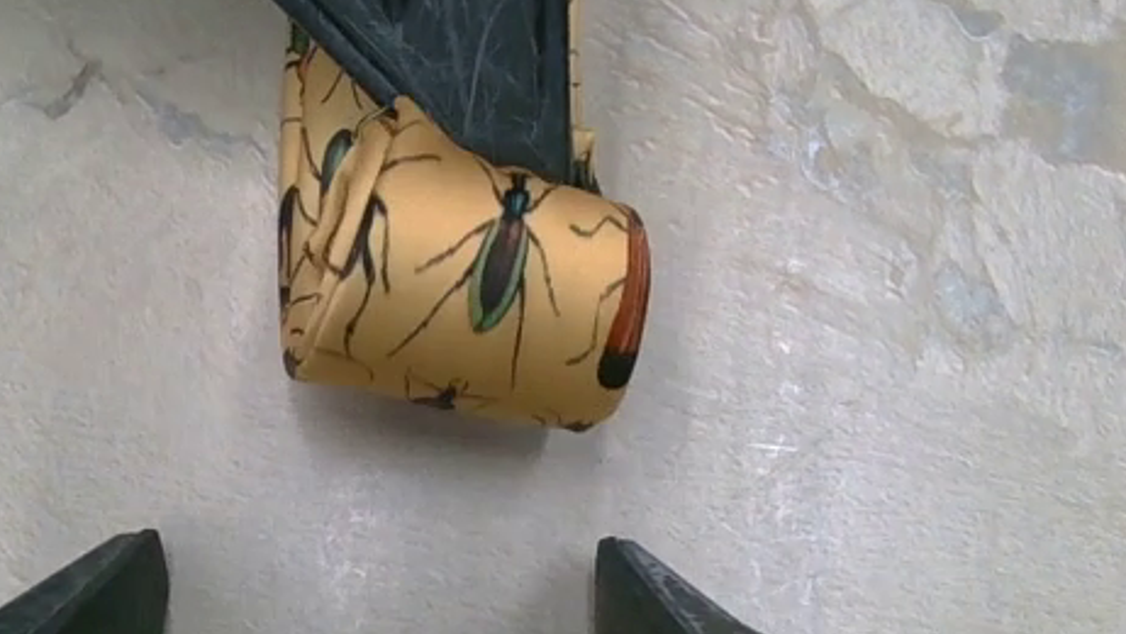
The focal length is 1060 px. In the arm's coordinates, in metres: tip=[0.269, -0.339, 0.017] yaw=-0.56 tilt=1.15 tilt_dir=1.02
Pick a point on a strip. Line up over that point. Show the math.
Strip: pixel (461, 264)
Where the gripper would land: (378, 570)
Offset right in the picture ~ 0.012 m
Offset up in the picture ~ 0.034 m
Picture right, in the arm's axes = (cos(yaw), sin(yaw)) = (cos(-0.56), sin(-0.56)) = (0.847, -0.531)
Picture up, in the arm's axes = (-sin(yaw), cos(yaw)) = (0.531, 0.847)
Move = offset right * picture right + offset up * picture up = 0.012 * (0.847, -0.531) + 0.034 * (0.531, 0.847) = (0.028, 0.022) m
Target = tip + move = (0.269, -0.339) + (0.028, 0.022) = (0.297, -0.317) m
Distance to move = sqrt(0.028**2 + 0.022**2) = 0.036 m
Lined up before the move (within 0.02 m)? 0.036 >= 0.02, so no
